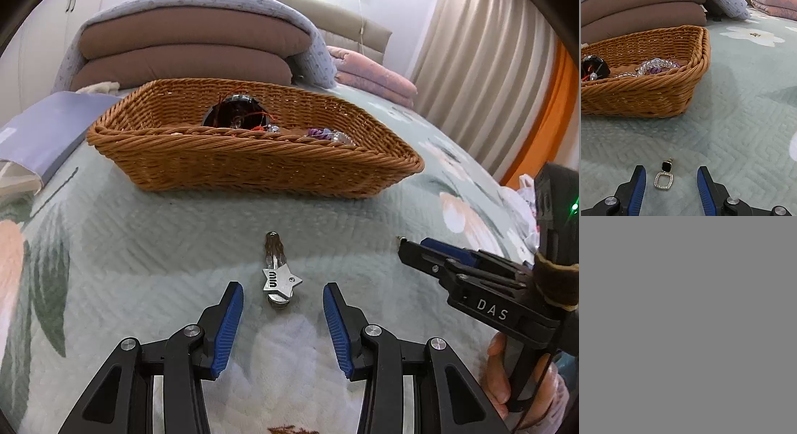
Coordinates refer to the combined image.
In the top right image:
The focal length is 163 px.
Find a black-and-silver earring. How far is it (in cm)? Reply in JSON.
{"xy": [664, 176], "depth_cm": 13.1}
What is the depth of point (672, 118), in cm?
17.6
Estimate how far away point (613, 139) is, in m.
0.168
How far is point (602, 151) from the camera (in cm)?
15.9
